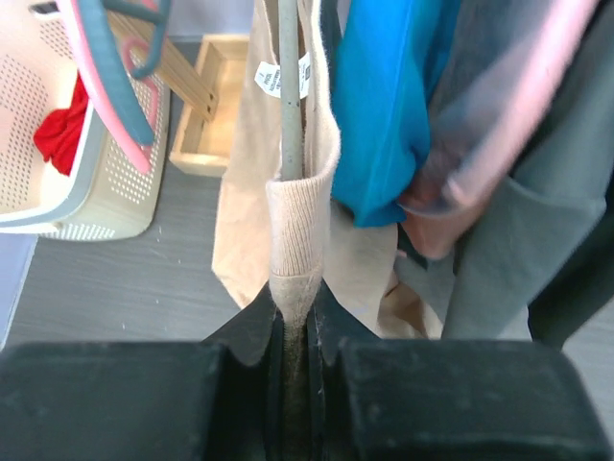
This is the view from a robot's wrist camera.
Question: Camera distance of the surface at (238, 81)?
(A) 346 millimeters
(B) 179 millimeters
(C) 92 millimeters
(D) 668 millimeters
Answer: D

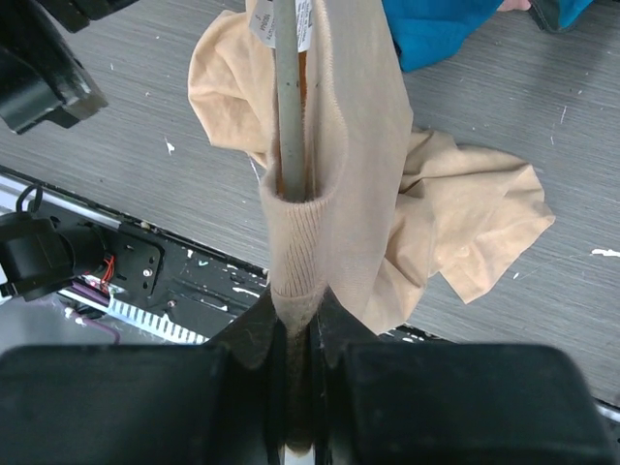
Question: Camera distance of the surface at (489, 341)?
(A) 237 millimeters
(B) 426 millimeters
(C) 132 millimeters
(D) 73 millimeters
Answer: B

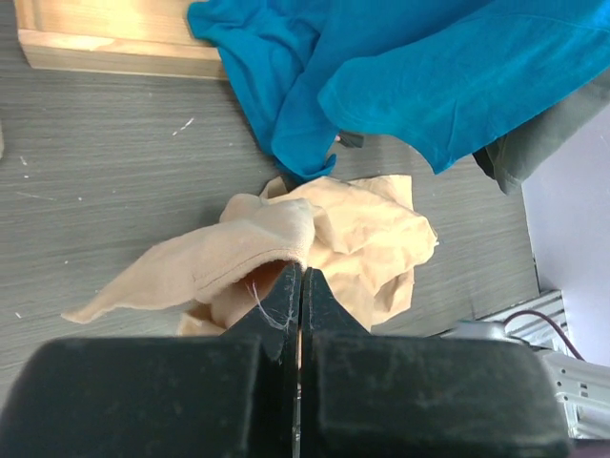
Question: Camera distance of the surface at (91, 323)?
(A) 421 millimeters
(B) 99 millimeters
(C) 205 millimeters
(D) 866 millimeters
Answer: A

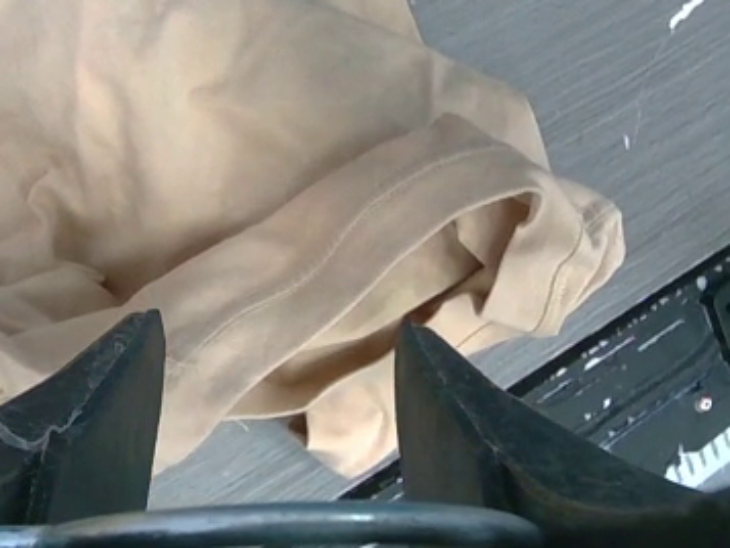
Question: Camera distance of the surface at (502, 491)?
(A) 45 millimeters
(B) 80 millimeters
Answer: B

